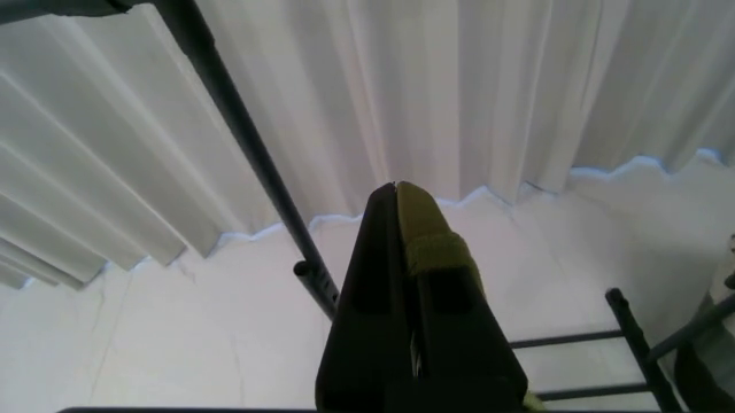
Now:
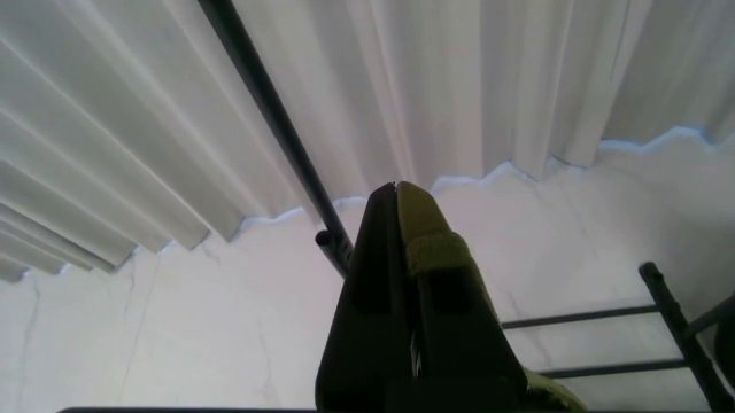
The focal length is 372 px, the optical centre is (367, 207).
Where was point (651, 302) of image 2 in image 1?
[617, 327]
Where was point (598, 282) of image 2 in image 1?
[568, 307]
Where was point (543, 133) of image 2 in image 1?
[517, 161]
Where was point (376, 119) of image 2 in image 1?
[356, 143]
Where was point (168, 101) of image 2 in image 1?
[148, 119]
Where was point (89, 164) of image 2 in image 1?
[61, 179]
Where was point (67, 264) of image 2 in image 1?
[32, 278]
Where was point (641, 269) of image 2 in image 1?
[607, 294]
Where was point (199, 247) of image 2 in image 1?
[174, 263]
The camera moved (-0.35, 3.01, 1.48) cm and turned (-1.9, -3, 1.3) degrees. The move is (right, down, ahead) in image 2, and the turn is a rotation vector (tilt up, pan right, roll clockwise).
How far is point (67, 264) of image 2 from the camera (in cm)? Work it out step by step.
Match in image 1: (32, 278)
Lens distortion: small
Without the rotation = (32, 278) rotated by (1.9, 3, -1.3) degrees = (69, 269)
Shift in y = 269 - 264 = 5 px, too small to triangulate
Depth: about 160.3 cm
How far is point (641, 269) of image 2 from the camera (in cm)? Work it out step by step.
Match in image 1: (607, 294)
Lens distortion: small
Without the rotation = (607, 294) rotated by (1.9, 3, -1.3) degrees = (636, 278)
Shift in y = 278 - 269 = 9 px, too small to triangulate
Depth: about 107.5 cm
